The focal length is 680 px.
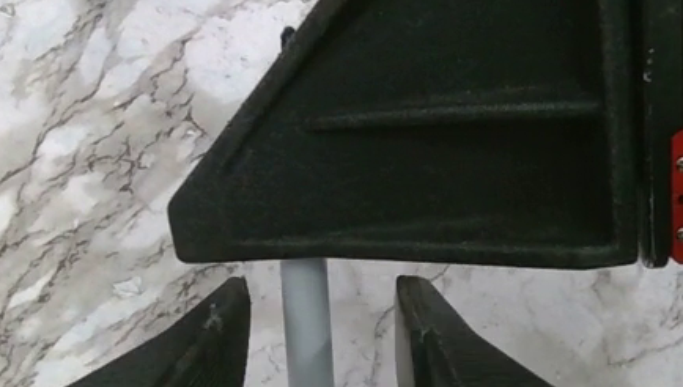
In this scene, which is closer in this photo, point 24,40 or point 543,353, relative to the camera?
point 543,353

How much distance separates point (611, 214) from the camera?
0.327ft

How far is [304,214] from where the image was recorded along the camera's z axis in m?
0.126

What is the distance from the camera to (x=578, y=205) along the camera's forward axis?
0.366 feet

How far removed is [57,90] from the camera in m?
0.302

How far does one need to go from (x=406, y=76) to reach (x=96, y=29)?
244 millimetres

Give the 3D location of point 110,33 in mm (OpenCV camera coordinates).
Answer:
(-106, -73, 316)

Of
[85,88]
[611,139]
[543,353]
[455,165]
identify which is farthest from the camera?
[85,88]

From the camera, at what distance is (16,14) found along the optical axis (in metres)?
0.315

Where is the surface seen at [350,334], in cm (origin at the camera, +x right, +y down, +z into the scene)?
(0.4, 5.7, 27.5)

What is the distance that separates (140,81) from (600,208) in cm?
24.7

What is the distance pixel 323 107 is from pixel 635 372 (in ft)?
0.736

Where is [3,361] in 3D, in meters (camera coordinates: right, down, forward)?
(-0.127, 0.063, 0.258)

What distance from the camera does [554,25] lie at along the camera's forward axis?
0.104m

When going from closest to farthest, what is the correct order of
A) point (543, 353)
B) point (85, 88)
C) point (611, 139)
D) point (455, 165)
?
point (611, 139)
point (455, 165)
point (543, 353)
point (85, 88)

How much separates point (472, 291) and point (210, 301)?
0.184 metres

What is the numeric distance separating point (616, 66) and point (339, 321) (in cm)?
20.1

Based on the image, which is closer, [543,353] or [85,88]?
[543,353]

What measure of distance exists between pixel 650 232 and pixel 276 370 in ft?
0.638

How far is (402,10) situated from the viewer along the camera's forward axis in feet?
0.360

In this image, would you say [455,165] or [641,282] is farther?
[641,282]

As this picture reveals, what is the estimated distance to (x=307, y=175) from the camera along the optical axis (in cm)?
12.3

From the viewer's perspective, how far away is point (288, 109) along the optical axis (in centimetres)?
12.0
